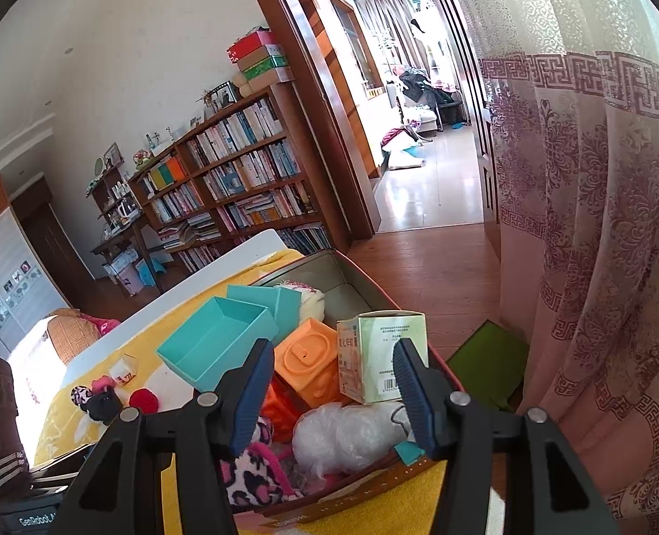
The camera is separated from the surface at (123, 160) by 6.5 ft.
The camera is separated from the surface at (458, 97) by 11.0 ft.
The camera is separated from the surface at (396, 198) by 7.4 ft.
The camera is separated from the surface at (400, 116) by 11.2 ft.
